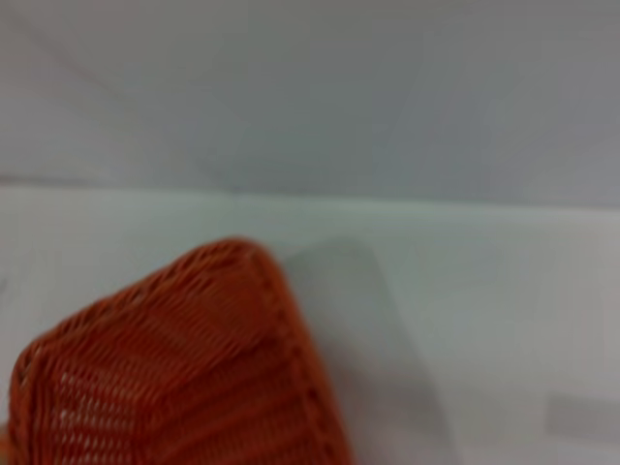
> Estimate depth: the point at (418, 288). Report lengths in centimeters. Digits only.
38.1
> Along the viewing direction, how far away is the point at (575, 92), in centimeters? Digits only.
25.2
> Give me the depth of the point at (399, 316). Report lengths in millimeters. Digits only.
378
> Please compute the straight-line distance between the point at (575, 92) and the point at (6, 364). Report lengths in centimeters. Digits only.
52.2
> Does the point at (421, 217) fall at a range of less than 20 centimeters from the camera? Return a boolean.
False
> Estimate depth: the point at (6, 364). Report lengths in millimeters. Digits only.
543
